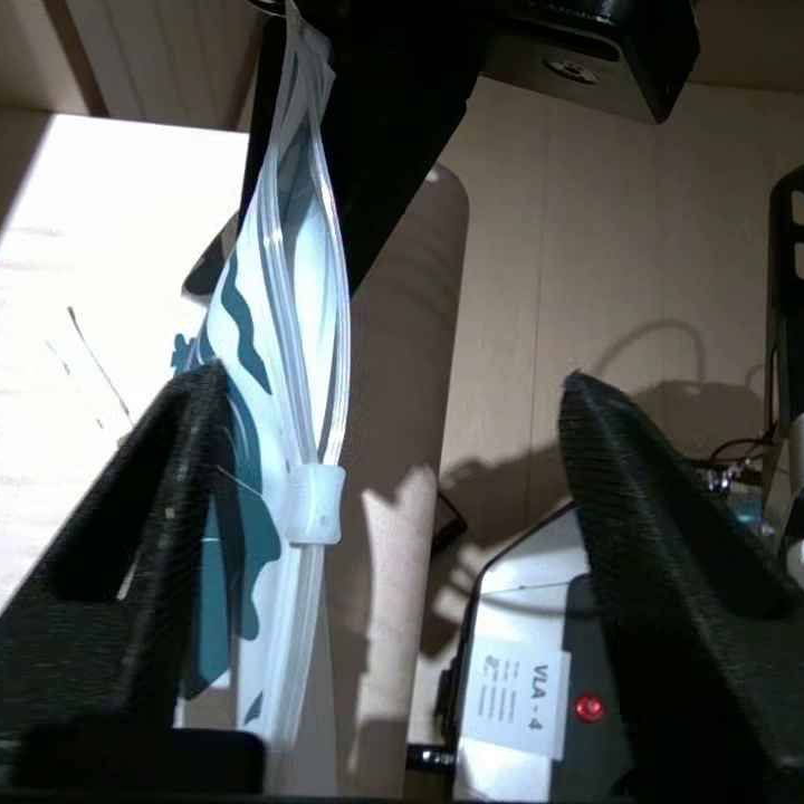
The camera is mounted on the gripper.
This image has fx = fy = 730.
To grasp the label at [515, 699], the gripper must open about 9.9 centimeters.
